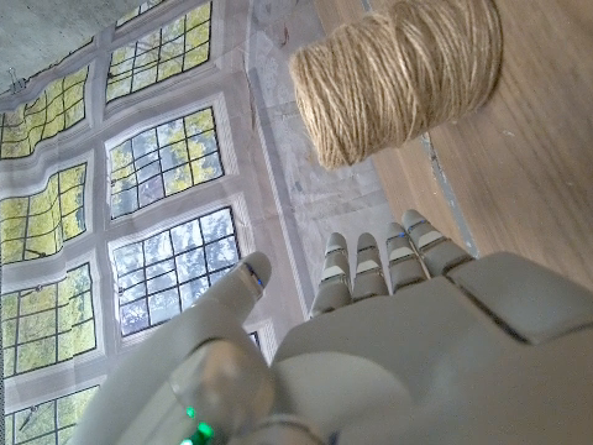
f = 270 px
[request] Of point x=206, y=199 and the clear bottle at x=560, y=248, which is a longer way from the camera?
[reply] no clear bottle in view
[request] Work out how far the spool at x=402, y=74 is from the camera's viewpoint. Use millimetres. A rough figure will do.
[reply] 135
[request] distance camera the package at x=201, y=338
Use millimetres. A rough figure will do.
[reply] no package visible
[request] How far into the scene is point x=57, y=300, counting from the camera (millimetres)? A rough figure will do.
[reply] 678
